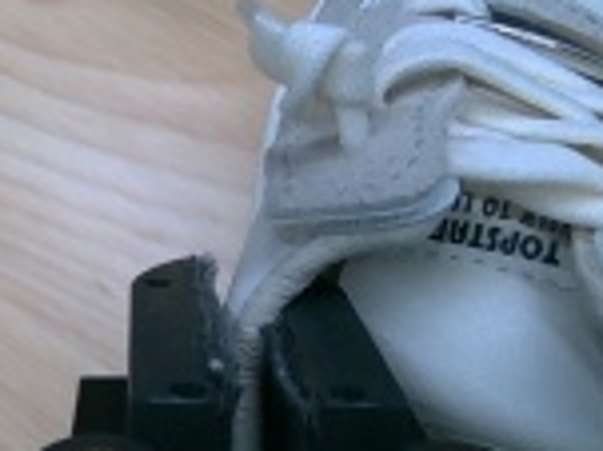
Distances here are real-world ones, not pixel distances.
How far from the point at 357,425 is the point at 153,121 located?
13.5cm

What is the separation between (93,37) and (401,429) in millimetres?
160

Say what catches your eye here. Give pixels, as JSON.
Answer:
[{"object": "white lace-up sneaker", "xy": [517, 225]}]

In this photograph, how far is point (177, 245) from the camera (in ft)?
0.607

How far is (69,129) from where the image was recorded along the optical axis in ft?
0.650

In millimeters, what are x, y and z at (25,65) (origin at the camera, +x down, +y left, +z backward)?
(-39, 67, -207)

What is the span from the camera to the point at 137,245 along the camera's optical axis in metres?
0.184

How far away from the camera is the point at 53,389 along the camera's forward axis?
165 mm

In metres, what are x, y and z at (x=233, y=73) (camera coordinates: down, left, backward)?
(-0.036, 0.017, -0.210)

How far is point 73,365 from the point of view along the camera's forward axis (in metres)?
0.169

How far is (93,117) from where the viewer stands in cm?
20.0

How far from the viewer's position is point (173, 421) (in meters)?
0.079

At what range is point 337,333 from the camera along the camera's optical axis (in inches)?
3.64
